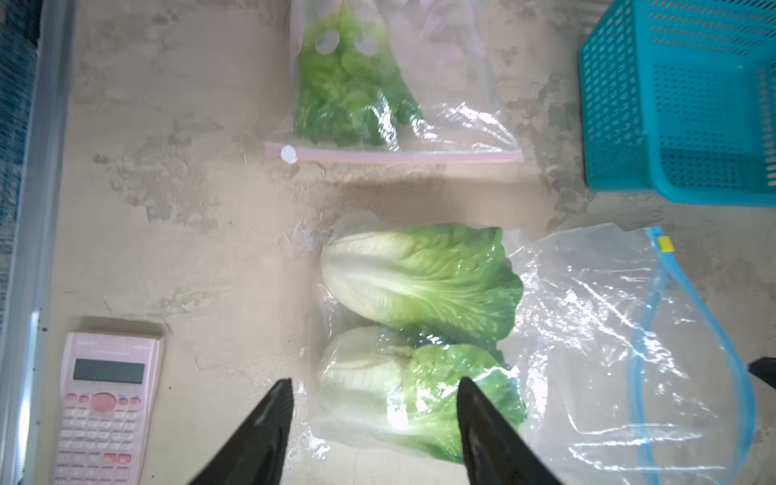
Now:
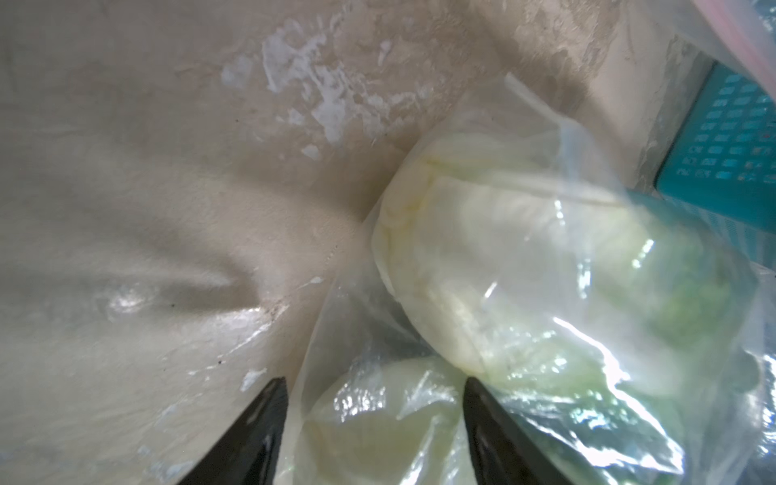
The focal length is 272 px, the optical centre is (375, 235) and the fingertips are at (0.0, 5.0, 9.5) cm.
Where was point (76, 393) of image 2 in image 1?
[249, 346]
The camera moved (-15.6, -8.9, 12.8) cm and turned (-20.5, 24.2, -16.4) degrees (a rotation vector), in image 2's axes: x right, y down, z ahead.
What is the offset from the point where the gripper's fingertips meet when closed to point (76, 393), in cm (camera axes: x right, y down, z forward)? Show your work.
Same point in image 1: (249, 346)
Lens distortion: small
With the camera's turn undone = (249, 346) rotated by (20.5, -24.2, 16.4) degrees = (56, 193)
Shift in y = 193 − 393 = -200 px
Pixels from centre = 193 − 235 = -42 px
Depth = (focal length × move down − pixels from centre × move ahead) / shift = (272 × (-8.9) − (-42) × 12.8) / (-200) = (-2420.8 − (-537.6)) / (-200) = -1883.2 / (-200) = 9.4 cm
Right of the camera ≈ -10.4 cm
Down from the camera ≈ 5.2 cm
From the fingertips = (right, down, depth) − fingertips = (-10.4, 5.2, 9.4) − (0.0, 5.0, 9.5) = (-10.4, 0.2, -0.1) cm
If I closed now, would that point be between the fingertips? no
